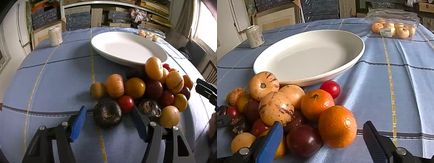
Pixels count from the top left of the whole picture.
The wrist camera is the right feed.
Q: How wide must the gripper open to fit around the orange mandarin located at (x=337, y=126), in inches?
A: Approx. 1.6 inches.
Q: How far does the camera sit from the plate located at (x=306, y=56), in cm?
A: Approx. 34.3 centimeters.
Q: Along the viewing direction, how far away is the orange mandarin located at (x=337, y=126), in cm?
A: Approx. 13.6 centimeters.
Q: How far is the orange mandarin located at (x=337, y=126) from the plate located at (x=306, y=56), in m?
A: Approx. 0.244 meters.
